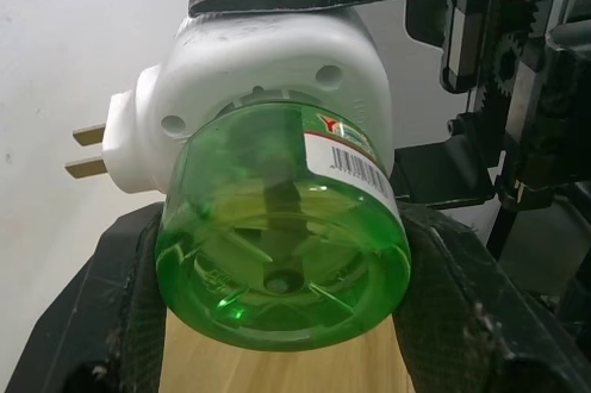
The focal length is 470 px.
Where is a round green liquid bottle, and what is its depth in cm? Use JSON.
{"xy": [284, 251], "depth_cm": 7.4}
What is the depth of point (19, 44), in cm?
21.4
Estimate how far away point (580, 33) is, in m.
0.086
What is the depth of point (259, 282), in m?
0.079
